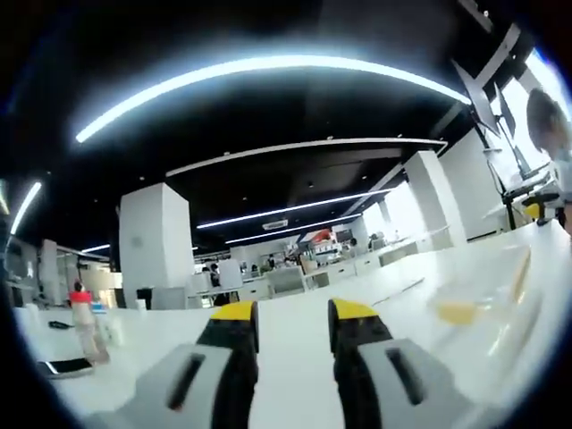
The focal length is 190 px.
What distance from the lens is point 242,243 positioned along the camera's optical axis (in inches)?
202.65

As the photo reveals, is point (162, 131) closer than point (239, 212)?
Yes

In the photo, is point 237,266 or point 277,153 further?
point 277,153

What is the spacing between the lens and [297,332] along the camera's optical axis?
42.1cm

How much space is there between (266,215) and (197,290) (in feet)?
10.748

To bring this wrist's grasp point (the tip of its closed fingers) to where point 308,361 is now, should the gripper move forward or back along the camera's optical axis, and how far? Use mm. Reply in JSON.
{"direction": "forward", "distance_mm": 129}

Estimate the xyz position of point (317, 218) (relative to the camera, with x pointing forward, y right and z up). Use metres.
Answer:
(5.452, 0.780, -0.148)

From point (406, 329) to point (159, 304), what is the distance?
177.5 cm

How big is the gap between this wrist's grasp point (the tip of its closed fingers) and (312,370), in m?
0.225

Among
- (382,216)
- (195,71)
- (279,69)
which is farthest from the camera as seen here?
(382,216)

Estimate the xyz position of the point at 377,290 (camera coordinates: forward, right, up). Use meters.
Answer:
(0.606, 0.322, -0.288)

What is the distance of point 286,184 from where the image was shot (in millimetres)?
4154

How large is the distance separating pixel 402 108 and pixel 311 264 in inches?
126.54

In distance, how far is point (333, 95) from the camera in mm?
2193

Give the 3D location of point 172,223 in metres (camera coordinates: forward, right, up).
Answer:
(2.761, -2.033, -0.179)

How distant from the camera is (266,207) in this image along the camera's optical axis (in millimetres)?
4949

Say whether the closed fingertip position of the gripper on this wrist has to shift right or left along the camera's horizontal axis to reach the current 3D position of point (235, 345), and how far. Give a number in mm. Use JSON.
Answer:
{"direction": "left", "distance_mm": 20}

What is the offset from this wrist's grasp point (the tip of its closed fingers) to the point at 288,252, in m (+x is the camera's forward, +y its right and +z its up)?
(5.028, -0.071, -1.031)

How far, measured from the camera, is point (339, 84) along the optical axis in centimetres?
201.5

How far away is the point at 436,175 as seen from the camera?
11.683ft

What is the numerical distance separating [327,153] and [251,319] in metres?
3.619

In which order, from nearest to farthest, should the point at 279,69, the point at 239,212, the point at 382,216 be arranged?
the point at 279,69
the point at 239,212
the point at 382,216

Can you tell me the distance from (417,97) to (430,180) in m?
2.088

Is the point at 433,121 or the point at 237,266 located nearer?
the point at 237,266

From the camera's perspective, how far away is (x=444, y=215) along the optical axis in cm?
323.9

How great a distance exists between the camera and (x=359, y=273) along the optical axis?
2428 mm

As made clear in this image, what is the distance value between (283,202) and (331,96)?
315.3 centimetres
